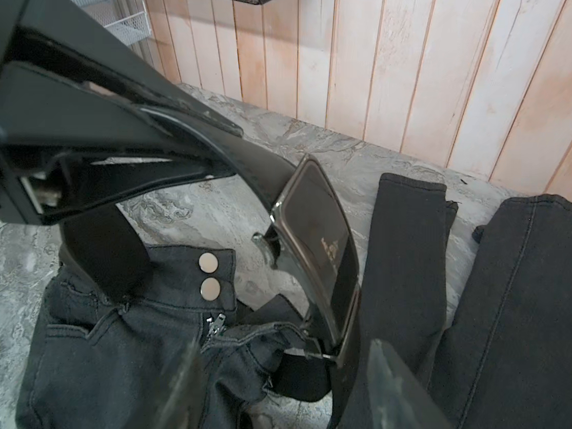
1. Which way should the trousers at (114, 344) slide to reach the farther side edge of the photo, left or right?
right
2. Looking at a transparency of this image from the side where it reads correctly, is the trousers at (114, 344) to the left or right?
left
